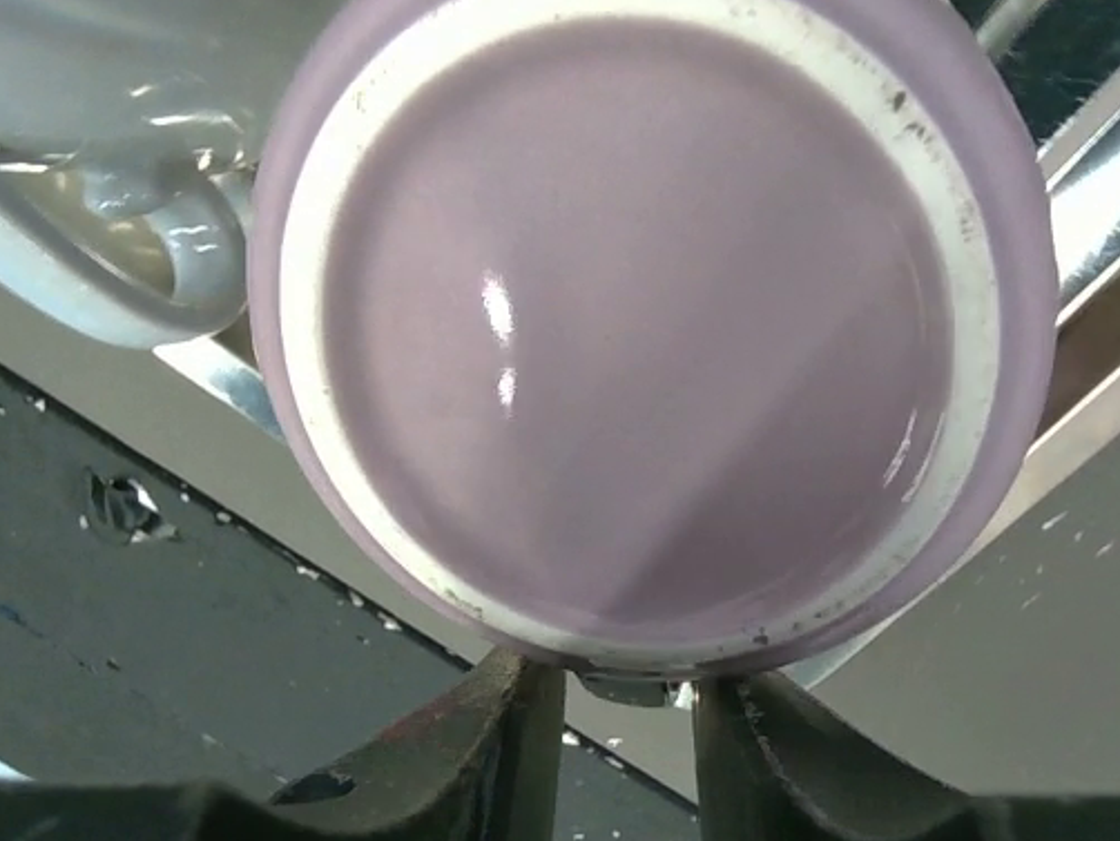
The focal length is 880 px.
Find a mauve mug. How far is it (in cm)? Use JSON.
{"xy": [654, 282], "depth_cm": 8.5}
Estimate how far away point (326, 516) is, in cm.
20.4
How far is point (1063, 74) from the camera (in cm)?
14.4
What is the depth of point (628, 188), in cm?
8.1
